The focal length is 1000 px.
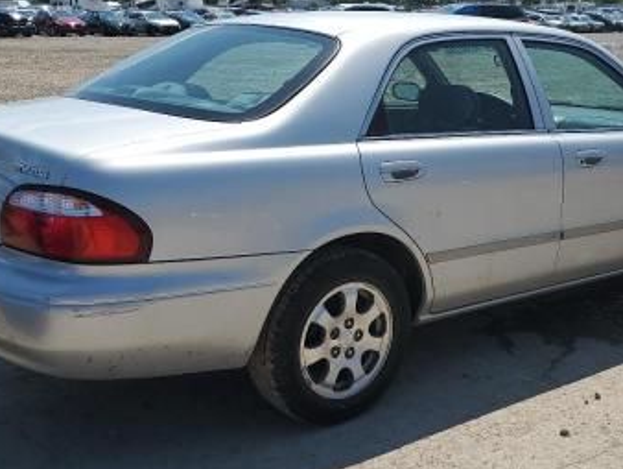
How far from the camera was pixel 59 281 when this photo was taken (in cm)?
339

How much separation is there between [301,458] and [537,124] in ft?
6.35

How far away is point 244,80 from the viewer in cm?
415

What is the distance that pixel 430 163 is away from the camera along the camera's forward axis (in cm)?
411

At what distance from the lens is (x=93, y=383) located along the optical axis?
4.51 meters

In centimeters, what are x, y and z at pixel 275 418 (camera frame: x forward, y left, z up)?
(415, 15, -76)

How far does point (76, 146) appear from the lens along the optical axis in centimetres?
355

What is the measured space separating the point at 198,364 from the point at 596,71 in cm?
274

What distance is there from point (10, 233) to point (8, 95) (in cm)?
1474

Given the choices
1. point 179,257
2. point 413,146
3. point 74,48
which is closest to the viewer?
point 179,257

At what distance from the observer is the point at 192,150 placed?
357 centimetres

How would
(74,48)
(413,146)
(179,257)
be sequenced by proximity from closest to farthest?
(179,257)
(413,146)
(74,48)

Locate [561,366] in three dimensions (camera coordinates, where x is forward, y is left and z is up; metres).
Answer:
(4.72, -1.20, -0.63)

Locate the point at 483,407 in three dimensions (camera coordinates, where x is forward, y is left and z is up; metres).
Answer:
(4.26, -0.74, -0.74)

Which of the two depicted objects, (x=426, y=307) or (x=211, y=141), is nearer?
(x=211, y=141)

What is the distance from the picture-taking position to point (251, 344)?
3.73 metres

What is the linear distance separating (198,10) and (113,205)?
75615 millimetres

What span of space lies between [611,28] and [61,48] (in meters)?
49.9

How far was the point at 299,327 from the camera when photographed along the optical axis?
3781 millimetres

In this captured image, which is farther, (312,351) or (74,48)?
(74,48)

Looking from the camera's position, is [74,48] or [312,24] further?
[74,48]

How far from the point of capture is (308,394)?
3902 millimetres

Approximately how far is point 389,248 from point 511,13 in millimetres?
30006
